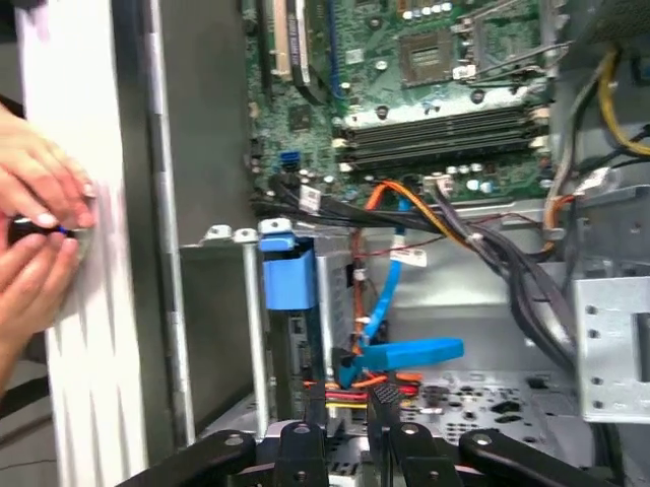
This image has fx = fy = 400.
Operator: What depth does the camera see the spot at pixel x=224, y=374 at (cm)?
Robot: About 29.1 cm
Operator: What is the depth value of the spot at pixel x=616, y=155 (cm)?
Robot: About 29.3 cm
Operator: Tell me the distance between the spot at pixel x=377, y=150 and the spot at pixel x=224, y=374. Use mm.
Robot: About 211 mm
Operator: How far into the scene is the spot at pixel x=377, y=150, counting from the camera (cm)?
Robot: About 33.1 cm
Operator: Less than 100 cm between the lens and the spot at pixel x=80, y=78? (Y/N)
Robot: Y
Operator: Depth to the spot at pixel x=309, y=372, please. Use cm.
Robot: About 21.5 cm
